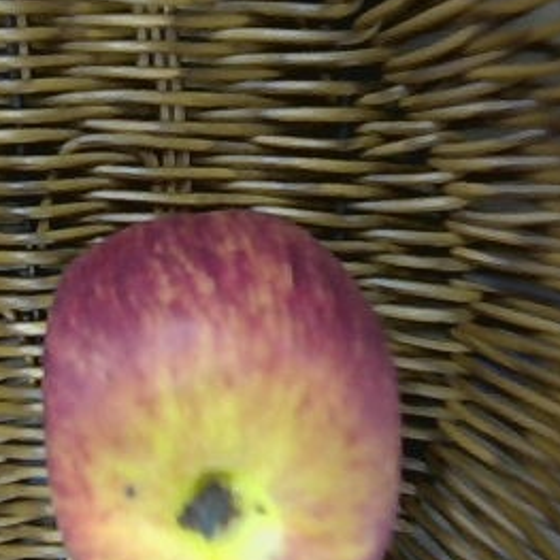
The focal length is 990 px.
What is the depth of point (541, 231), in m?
0.191
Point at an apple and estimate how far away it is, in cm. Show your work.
Pixel: (218, 373)
Endpoints: (48, 439), (398, 415)
Apparent size = √((398 − 48)² + (439 − 415)²) = 351 px
Real size ≈ 5.5 cm
Distance = focal length × real size ÷ apparent size = 990 × 5.5 ÷ 351 = 15.5 cm
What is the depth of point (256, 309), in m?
0.152
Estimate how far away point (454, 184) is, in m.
0.199
